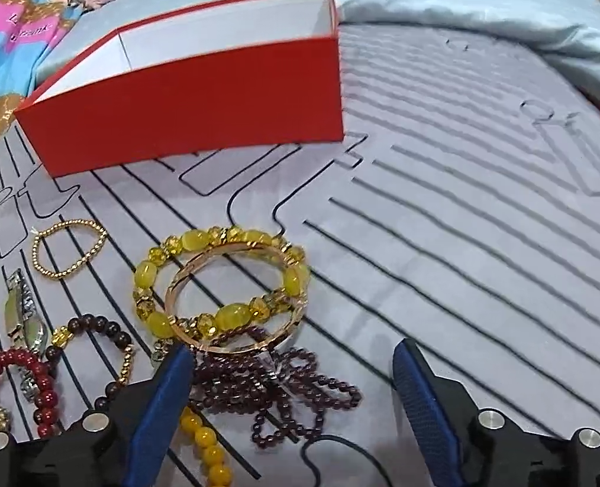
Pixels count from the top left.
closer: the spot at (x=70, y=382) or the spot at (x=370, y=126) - the spot at (x=70, y=382)
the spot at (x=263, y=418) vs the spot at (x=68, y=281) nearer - the spot at (x=263, y=418)
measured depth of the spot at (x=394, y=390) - 0.12 m
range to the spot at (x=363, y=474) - 0.10 m
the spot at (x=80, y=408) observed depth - 0.12 m
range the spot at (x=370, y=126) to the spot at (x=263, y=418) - 0.18 m
